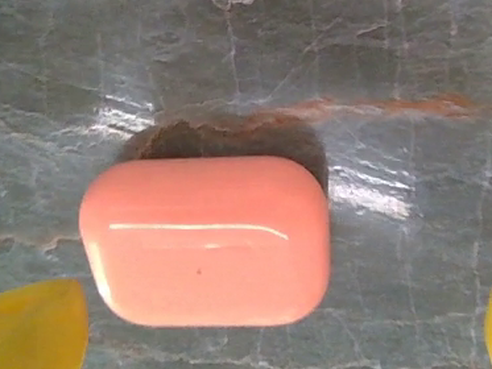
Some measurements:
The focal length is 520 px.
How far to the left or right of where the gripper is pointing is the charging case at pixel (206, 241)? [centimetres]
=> About 1.8 cm left.
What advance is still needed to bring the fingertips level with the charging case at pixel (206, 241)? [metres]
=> Still 0.022 m.
